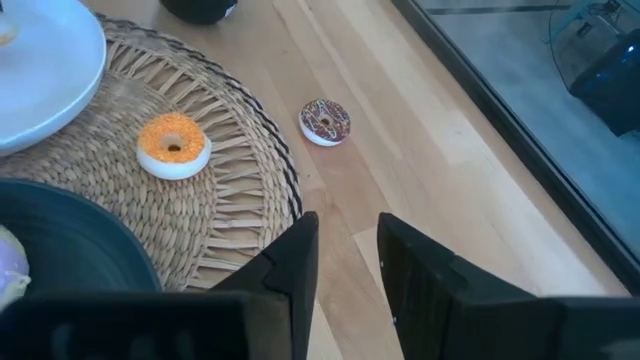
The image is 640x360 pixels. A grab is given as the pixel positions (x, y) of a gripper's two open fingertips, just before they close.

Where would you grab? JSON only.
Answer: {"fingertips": [[289, 109], [357, 140]]}

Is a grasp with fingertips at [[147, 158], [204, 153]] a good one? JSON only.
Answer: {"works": false, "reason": "too_narrow"}

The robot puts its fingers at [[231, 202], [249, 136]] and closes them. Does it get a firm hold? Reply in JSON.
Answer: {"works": false, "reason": "misses"}

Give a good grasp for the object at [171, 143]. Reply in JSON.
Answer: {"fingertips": [[122, 160], [225, 151]]}

